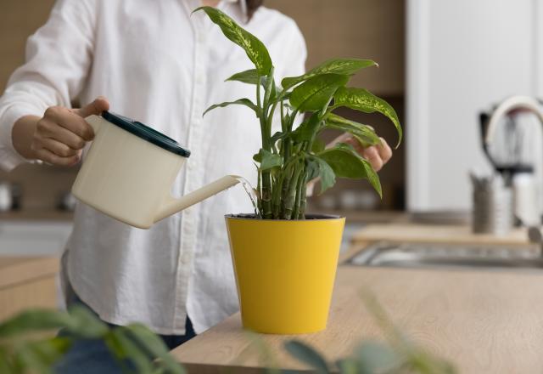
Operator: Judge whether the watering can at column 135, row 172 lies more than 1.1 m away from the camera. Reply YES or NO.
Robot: YES
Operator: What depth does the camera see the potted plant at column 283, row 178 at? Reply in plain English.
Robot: Approximately 1.54 m.
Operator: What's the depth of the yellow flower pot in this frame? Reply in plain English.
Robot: The camera is 1.52 m from the yellow flower pot.
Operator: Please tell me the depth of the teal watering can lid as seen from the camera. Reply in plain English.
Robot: About 1.50 m from the camera.
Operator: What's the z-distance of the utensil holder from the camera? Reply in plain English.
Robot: 3.53 m or so.
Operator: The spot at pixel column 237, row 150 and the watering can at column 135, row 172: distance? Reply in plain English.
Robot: Around 0.68 m.
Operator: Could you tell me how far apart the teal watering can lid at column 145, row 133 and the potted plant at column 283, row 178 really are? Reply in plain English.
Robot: roughly 0.20 m
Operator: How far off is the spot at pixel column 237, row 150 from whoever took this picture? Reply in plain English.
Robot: It's 2.18 m away.
